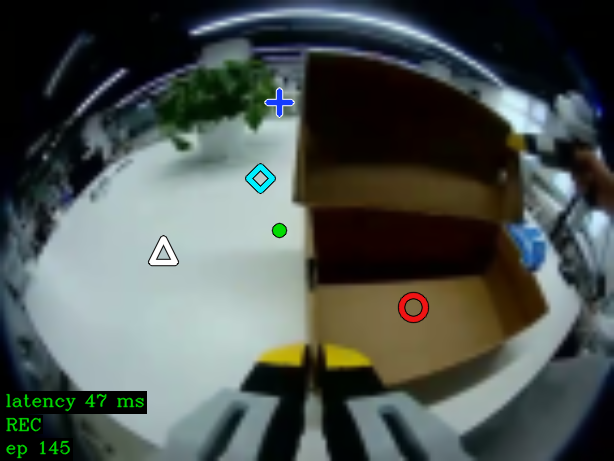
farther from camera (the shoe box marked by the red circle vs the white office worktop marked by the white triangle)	the white office worktop
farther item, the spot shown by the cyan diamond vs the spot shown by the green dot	the spot shown by the cyan diamond
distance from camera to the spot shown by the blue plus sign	0.465 meters
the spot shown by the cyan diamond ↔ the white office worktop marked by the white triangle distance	0.249 meters
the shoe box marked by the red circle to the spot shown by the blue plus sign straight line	0.601 meters
